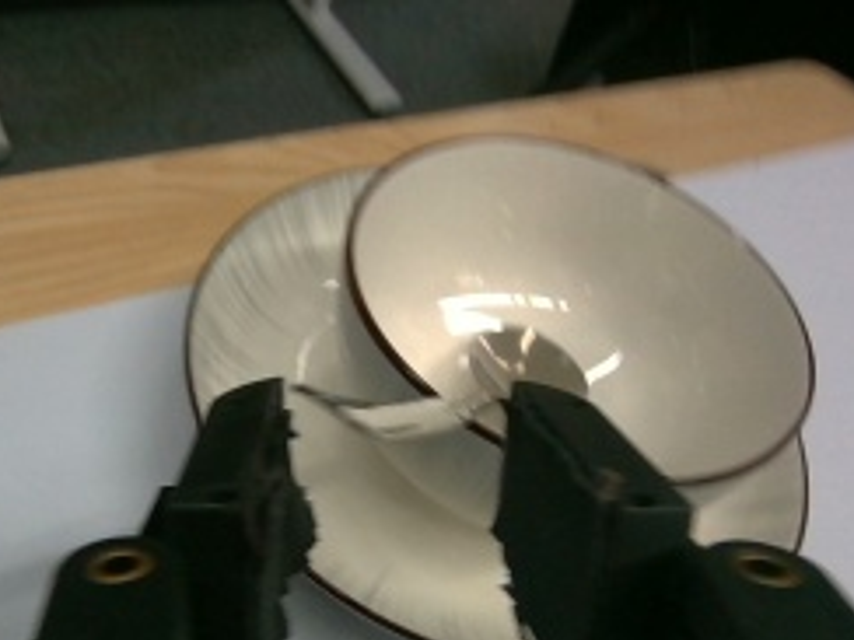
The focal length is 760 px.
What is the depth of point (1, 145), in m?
1.216
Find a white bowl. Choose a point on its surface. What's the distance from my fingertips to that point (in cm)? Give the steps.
Where the fingertips would meet: at (393, 433), depth ≈ 11.2 cm
White bowl: at (519, 232), depth ≈ 21.7 cm
Ahead = object depth - fingertip depth = 21.7 - 11.2 = 10.5 cm
Right of the fingertips ≈ 4.5 cm
Down from the fingertips ≈ -5.6 cm
Total distance = sqrt(ahead^2 + right^2 + down^2) = sqrt(10.5^2 + 4.5^2 + (-5.6)^2) = 12.7 cm
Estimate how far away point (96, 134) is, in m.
1.319
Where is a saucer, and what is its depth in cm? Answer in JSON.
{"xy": [404, 561], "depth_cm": 19.3}
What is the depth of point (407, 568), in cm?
19.0
